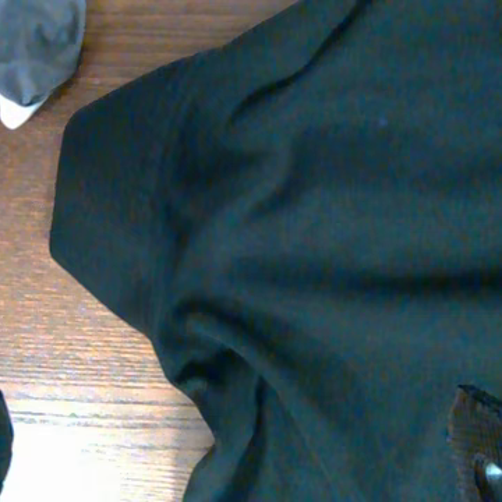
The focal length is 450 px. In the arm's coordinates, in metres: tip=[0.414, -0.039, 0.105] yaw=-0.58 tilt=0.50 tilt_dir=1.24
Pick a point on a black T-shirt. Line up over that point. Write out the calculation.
Black T-shirt: pixel (366, 197)
Going straight down, the gripper lands at: (263, 334)
Gap right in the image ≈ 0.045 m
Gap up in the image ≈ 0.062 m
Image right, in the arm's axes = (cos(yaw), sin(yaw)) = (cos(-0.58), sin(-0.58)) = (0.836, -0.548)
Image up, in the arm's axes = (-sin(yaw), cos(yaw)) = (0.548, 0.836)
Move = gap right × image right + gap up × image up = 0.045 × (0.836, -0.548) + 0.062 × (0.548, 0.836) = (0.072, 0.027) m
New position = tip + move = (0.414, -0.039) + (0.072, 0.027) = (0.486, -0.012) m
Distance to move = √(0.072² + 0.027²) = 0.077 m
Lined up before the move (within 0.02 m)? 0.077 ≥ 0.02, so no
